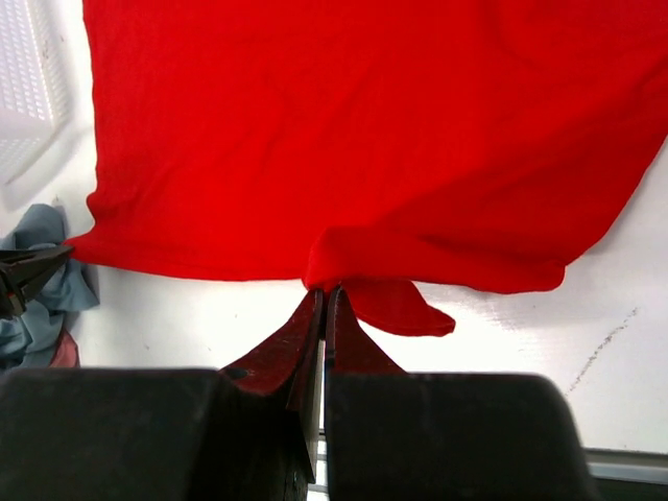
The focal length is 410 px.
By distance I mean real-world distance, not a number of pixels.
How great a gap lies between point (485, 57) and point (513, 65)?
0.76 inches

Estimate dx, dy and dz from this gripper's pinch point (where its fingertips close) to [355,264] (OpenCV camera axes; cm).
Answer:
(1.1, -1.2, 1.7)

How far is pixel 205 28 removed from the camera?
410mm

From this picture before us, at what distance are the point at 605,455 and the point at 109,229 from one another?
0.558 meters

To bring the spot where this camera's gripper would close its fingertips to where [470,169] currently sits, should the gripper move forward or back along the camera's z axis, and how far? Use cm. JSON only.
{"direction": "forward", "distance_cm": 13.5}

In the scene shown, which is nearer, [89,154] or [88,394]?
[88,394]

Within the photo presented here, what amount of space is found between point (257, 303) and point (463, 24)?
0.955ft

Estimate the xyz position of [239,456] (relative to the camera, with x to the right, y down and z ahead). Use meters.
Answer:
(-0.011, 0.022, 0.043)

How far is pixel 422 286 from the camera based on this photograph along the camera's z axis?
0.310 meters

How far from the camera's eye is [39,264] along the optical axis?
45.8 cm

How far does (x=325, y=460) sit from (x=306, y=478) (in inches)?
0.82

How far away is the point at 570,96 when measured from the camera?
248mm

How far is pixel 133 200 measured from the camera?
49.1cm

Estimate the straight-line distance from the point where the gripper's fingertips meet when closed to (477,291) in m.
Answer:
0.172

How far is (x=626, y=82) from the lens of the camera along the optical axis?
233 mm

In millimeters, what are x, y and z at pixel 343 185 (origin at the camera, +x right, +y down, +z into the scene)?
(1, -52, 337)

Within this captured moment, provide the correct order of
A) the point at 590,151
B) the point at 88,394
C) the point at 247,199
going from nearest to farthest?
1. the point at 88,394
2. the point at 590,151
3. the point at 247,199

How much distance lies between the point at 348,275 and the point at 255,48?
304 millimetres

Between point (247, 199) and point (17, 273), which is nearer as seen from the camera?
point (247, 199)

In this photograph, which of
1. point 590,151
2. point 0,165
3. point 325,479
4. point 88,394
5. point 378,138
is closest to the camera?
point 88,394

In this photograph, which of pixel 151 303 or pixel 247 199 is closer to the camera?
pixel 247 199

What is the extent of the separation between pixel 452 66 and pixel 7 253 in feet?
1.678

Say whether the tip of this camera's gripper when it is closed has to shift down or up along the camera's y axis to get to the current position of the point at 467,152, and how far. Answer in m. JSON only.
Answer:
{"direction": "up", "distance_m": 0.085}

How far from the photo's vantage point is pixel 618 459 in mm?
251

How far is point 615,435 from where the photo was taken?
0.251 metres

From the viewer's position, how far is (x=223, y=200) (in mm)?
409

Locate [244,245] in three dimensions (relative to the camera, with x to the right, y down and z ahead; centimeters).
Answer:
(-9.5, -0.2, 39.8)
